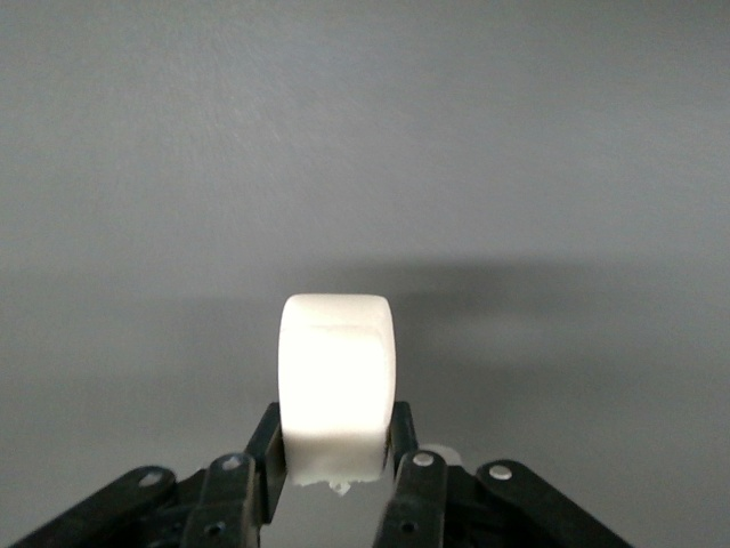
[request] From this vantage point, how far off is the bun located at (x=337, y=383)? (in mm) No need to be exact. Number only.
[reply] 137
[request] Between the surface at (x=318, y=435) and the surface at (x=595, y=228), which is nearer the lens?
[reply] surface at (x=318, y=435)
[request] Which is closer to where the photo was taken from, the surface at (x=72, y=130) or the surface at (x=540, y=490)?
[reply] surface at (x=540, y=490)
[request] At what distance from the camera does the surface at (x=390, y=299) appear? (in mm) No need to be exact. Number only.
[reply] 248
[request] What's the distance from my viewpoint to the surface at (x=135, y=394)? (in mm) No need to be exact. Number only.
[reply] 259
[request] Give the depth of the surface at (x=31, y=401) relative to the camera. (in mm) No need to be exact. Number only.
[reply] 259
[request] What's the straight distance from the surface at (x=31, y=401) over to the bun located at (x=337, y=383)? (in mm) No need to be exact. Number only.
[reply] 230
